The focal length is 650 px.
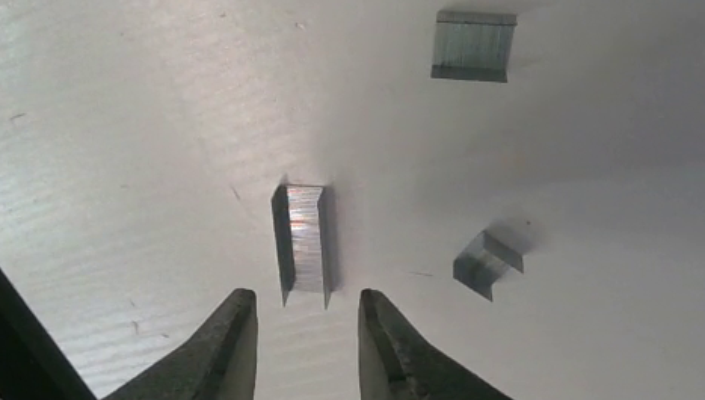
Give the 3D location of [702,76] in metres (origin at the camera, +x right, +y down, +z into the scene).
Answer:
(0.074, -0.026, 0.142)

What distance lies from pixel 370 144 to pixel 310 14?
34 mm

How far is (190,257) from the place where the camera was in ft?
0.618

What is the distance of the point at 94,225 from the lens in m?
0.188

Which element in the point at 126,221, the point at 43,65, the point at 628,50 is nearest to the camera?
the point at 628,50

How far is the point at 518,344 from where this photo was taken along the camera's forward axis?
0.186 m

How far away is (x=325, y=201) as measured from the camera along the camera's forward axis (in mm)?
172

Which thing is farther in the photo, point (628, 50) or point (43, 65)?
point (43, 65)

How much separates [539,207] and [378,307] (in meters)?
0.058

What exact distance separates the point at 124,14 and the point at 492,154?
0.094m

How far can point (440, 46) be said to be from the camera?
0.479 ft

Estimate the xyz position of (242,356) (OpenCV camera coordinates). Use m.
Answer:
(-0.020, 0.028, 0.112)

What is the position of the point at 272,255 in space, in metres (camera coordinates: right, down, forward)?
(-0.023, 0.016, 0.183)

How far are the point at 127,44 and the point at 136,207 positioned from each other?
48mm

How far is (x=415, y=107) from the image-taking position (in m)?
0.155

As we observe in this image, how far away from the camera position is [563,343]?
184 millimetres

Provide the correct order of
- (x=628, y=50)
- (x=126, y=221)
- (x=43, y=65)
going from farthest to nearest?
(x=126, y=221) → (x=43, y=65) → (x=628, y=50)

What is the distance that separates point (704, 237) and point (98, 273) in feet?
0.553

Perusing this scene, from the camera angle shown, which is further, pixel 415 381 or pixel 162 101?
pixel 162 101

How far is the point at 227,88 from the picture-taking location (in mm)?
159

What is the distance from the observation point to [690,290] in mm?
169

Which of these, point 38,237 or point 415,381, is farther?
point 38,237
